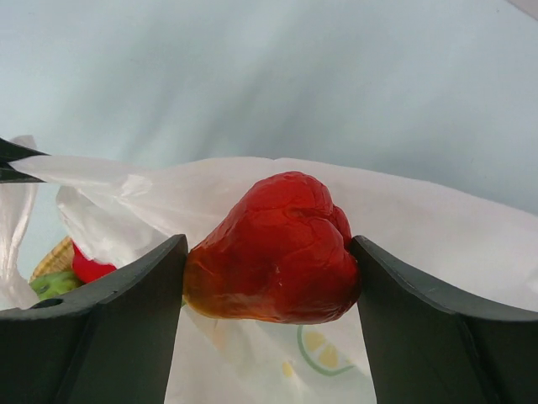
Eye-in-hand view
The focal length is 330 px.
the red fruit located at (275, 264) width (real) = 6 cm.
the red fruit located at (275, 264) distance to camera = 12 cm.
